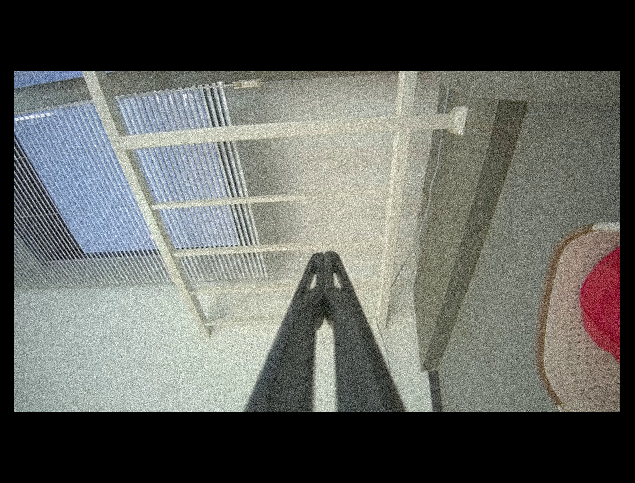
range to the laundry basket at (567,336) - 0.342 meters
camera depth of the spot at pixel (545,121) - 0.459 meters
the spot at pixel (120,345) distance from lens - 1.152 meters
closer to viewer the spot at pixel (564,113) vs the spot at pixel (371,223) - the spot at pixel (564,113)
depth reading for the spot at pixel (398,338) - 1.067 meters
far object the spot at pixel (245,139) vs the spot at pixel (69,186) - the spot at pixel (69,186)
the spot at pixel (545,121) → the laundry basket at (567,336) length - 0.429 meters
